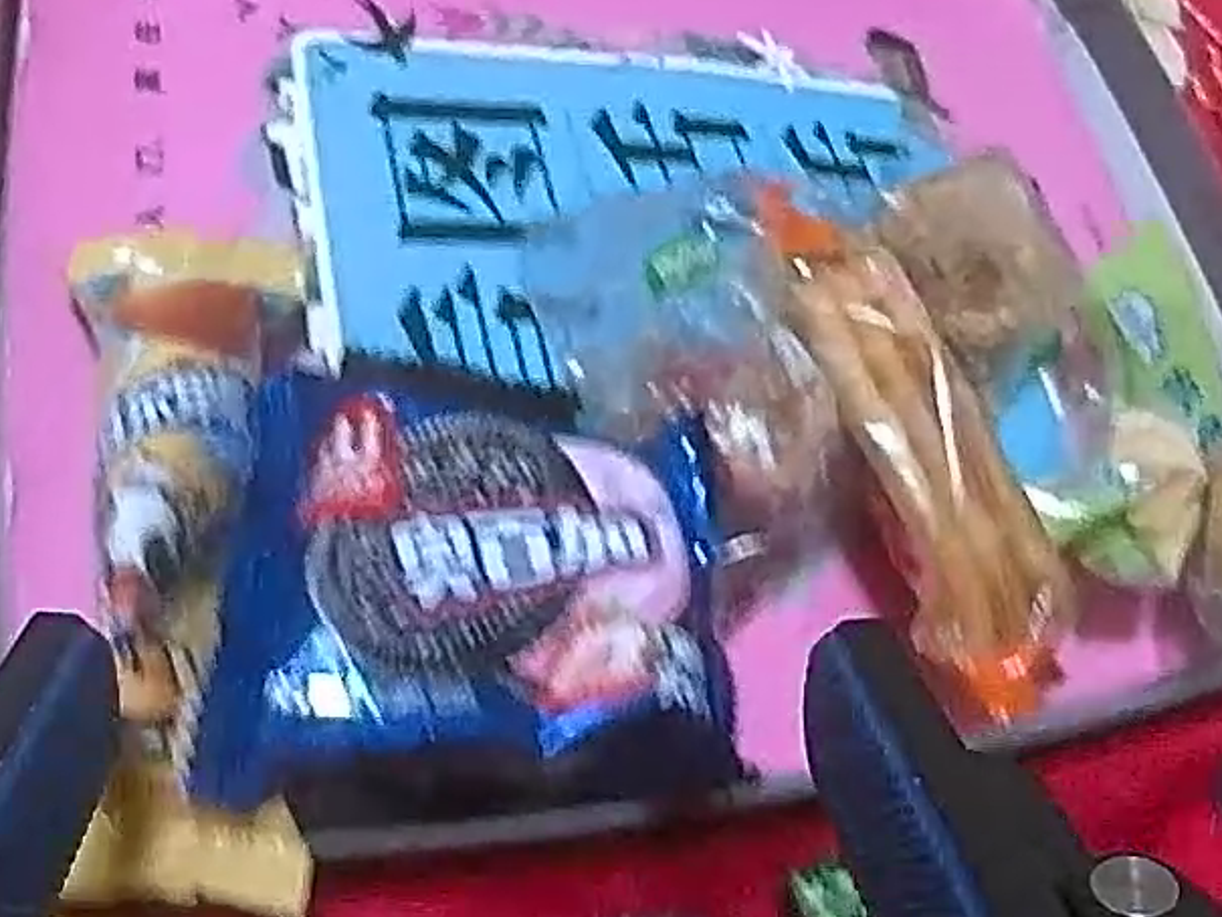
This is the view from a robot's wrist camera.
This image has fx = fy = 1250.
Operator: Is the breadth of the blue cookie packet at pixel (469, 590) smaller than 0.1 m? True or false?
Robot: True.
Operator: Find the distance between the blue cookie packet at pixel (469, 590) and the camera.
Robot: 15.4 cm.
